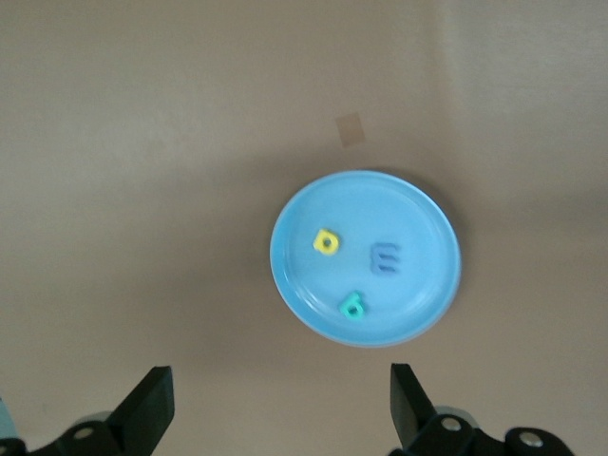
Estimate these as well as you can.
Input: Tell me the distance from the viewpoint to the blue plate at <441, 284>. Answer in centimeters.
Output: roughly 38.5 centimetres
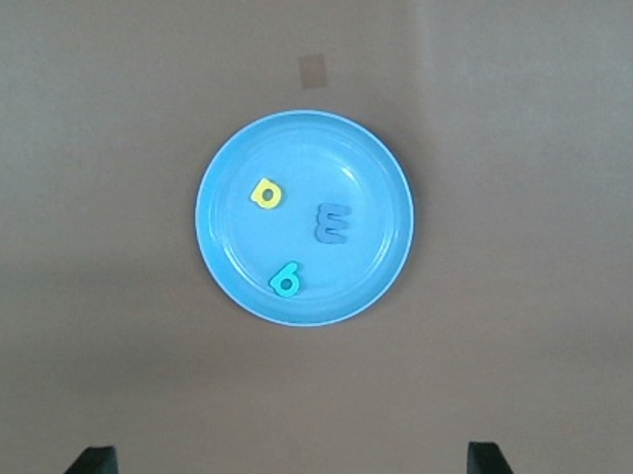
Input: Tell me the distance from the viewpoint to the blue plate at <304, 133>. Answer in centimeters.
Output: roughly 54.2 centimetres
